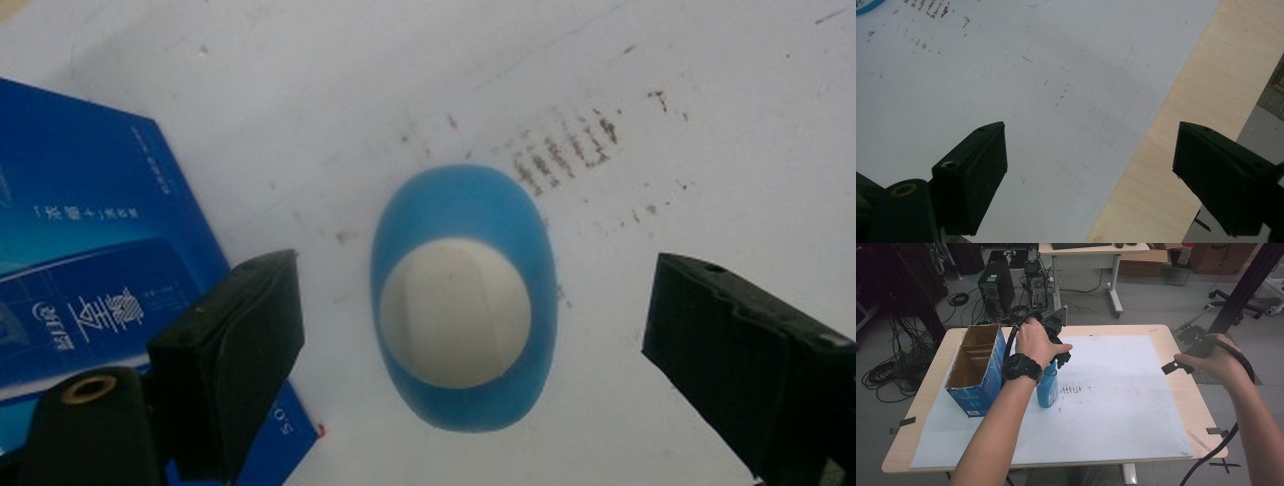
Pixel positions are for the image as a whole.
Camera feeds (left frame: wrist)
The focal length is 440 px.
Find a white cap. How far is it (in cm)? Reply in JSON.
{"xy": [455, 313], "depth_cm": 8.7}
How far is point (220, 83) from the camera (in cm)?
29.2
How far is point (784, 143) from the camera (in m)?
0.255
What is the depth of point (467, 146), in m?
0.277
